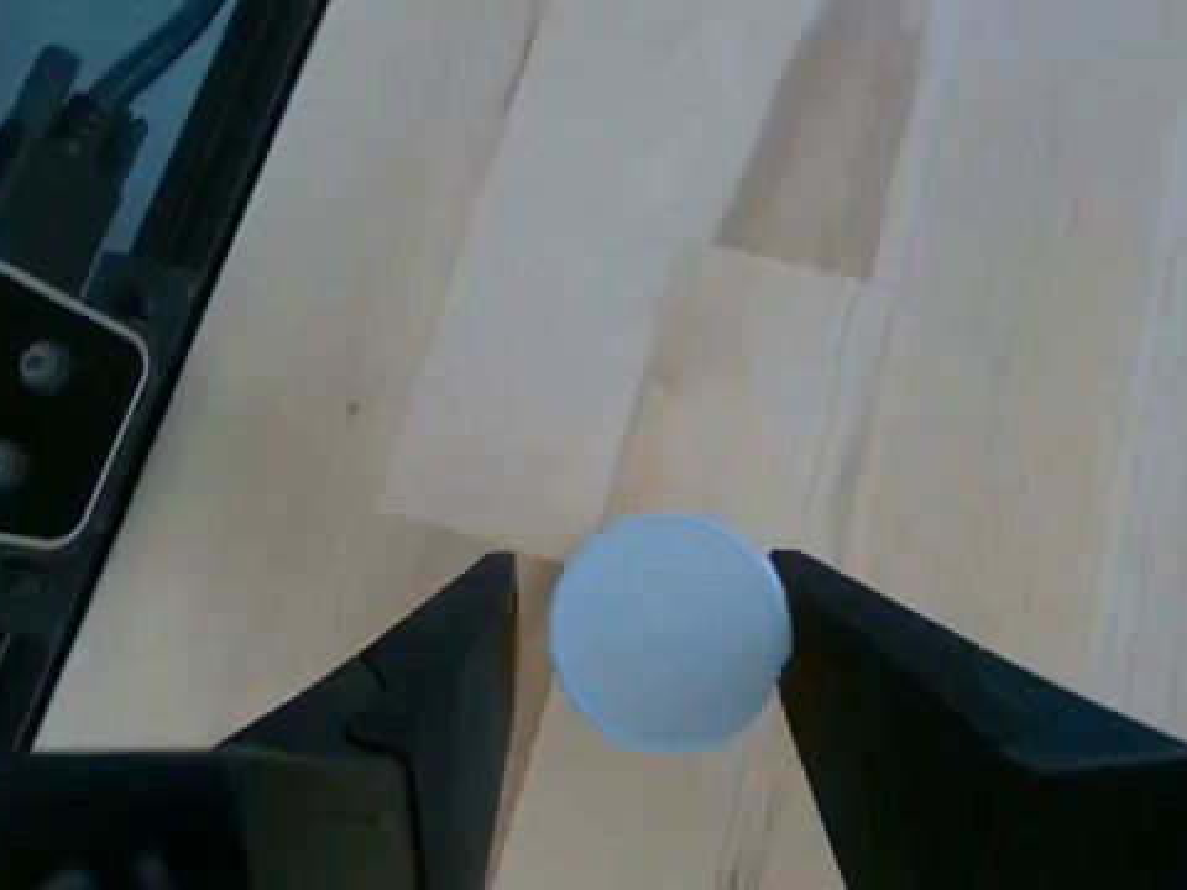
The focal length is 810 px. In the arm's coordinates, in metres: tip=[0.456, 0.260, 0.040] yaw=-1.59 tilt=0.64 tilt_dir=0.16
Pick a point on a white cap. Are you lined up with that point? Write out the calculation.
White cap: pixel (668, 626)
Where the gripper would land if lowered vertically: (657, 580)
Gap right in the image ~ 0.002 m
Gap up in the image ~ -0.007 m
Image right, in the arm's axes = (cos(yaw), sin(yaw)) = (cos(-1.59), sin(-1.59)) = (-0.019, -1.000)
Image up, in the arm's axes = (-sin(yaw), cos(yaw)) = (1.000, -0.019)
Move = gap right * image right + gap up * image up = 0.002 * (-0.019, -1.000) + (-0.007) * (1.000, -0.019) = (-0.007, -0.002) m
New position = tip + move = (0.456, 0.260) + (-0.007, -0.002) = (0.449, 0.258) m
Distance to move = sqrt((-0.007)**2 + (-0.002)**2) = 0.007 m
Lined up (within 0.02 m)? 0.007 < 0.02, so yes
